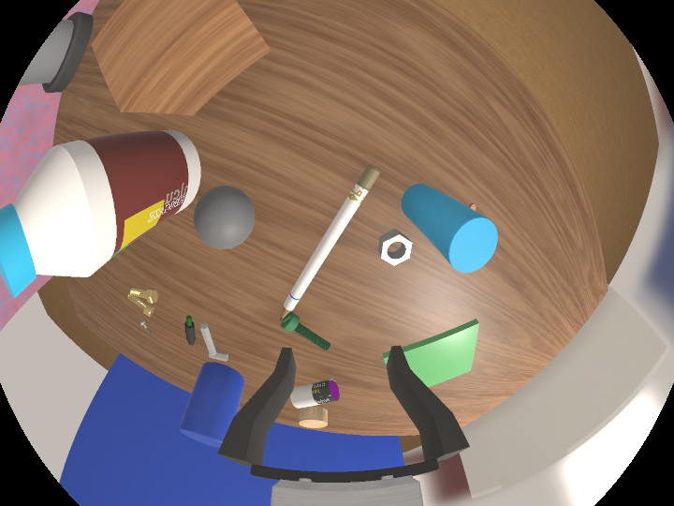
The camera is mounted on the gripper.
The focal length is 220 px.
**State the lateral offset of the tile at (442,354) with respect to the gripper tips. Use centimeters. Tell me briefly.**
For the tile at (442,354): 10.9 cm right.

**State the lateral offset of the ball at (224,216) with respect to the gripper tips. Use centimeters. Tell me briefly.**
For the ball at (224,216): 5.8 cm left.

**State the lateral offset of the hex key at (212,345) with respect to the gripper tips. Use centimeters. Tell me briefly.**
For the hex key at (212,345): 12.6 cm left.

